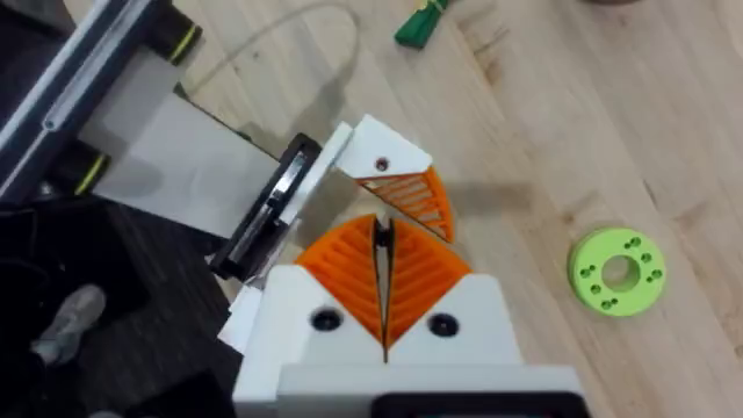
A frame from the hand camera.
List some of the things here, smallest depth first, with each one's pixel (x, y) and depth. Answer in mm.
- lime green round disc: [641, 287], 422 mm
- green cable bundle: [416, 33], 425 mm
- gray shoe: [81, 309], 1290 mm

